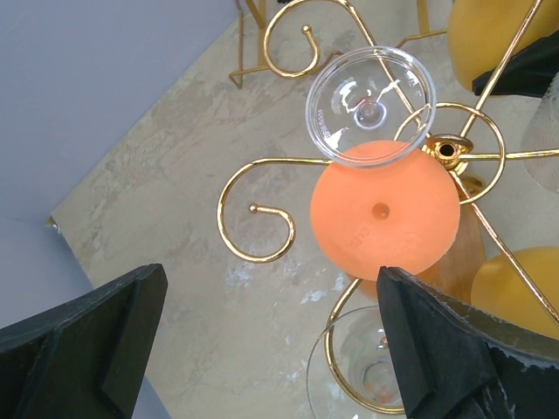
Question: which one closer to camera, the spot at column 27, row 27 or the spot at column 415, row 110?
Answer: The spot at column 415, row 110

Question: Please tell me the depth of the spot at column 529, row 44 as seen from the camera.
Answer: Around 24.7 cm

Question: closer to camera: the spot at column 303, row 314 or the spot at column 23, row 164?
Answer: The spot at column 303, row 314

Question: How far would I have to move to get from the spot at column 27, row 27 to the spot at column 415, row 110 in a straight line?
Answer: Around 51.2 cm

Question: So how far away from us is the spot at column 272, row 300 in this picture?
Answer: Around 54.3 cm

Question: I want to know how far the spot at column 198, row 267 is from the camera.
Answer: Around 59.2 cm

